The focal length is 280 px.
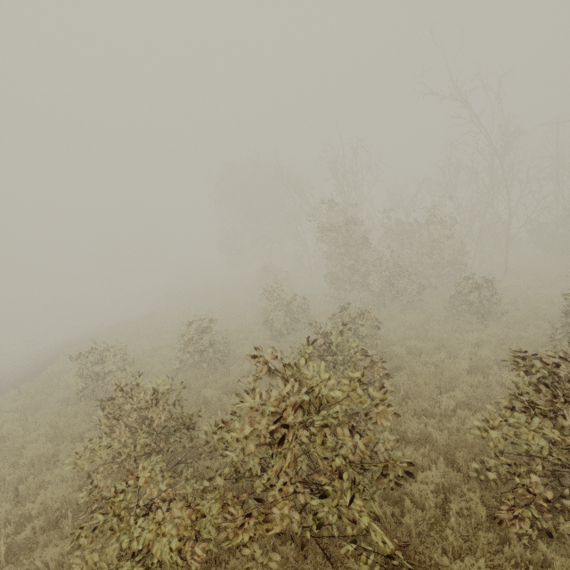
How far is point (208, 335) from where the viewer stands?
424 inches

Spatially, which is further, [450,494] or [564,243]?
[564,243]

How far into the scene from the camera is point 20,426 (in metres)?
8.46

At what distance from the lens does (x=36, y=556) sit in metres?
4.51

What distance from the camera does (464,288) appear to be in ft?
40.3

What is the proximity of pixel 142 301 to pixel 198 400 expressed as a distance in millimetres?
25411

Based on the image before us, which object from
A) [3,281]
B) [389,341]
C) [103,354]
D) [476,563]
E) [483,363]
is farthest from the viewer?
[3,281]

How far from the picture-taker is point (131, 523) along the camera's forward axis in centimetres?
312

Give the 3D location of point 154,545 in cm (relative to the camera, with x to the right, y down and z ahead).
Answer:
(-143, 286, 312)

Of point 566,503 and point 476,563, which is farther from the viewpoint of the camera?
point 566,503

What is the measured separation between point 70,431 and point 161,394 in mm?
3856

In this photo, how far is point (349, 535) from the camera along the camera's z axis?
358 centimetres

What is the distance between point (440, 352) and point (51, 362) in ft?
60.5

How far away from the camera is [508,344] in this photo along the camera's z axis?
32.4 ft

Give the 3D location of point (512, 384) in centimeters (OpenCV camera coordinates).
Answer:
(574, 251, 719)

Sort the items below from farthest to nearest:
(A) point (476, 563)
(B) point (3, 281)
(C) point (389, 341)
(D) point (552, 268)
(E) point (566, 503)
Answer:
(B) point (3, 281)
(D) point (552, 268)
(C) point (389, 341)
(E) point (566, 503)
(A) point (476, 563)

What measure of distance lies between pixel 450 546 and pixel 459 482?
3.38 feet

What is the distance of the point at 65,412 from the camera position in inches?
351

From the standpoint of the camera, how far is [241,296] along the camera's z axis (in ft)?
80.3

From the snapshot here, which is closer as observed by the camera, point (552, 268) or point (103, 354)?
point (103, 354)

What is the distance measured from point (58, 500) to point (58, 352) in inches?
554
